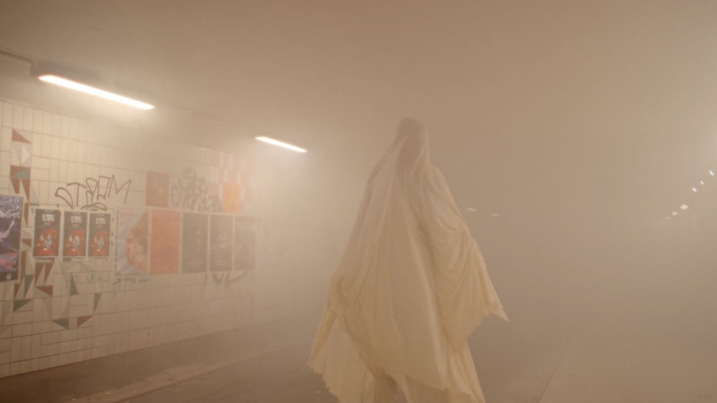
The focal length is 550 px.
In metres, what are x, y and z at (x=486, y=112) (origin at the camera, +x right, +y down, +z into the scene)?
(1.98, -1.37, 8.39)

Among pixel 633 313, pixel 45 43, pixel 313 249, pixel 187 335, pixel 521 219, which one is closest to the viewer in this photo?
pixel 45 43

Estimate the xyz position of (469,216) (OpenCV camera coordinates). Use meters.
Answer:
(4.68, 0.61, 23.04)

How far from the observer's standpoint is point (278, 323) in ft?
36.9

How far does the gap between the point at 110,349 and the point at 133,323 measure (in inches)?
19.0

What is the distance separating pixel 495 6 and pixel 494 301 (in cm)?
263

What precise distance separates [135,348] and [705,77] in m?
8.37

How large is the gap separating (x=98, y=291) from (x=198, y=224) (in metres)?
2.07

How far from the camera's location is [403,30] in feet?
17.6

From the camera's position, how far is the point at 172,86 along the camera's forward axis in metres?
6.84

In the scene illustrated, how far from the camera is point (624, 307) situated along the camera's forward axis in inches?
681

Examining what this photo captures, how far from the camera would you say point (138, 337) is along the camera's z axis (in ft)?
25.9

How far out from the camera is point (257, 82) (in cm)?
688

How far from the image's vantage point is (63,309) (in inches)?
271

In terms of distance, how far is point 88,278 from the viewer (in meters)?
7.20

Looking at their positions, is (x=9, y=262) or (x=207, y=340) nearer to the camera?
(x=9, y=262)

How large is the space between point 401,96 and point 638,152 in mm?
6668

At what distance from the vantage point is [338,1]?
4.76m

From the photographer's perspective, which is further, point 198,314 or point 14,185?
point 198,314

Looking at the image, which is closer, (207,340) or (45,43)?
(45,43)

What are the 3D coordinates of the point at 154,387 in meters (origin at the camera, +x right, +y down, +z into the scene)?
(-2.73, 2.50, 7.51)

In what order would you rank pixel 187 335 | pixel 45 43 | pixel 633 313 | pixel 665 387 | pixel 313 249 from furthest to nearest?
pixel 633 313 → pixel 313 249 → pixel 187 335 → pixel 665 387 → pixel 45 43

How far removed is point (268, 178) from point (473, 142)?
4.09m
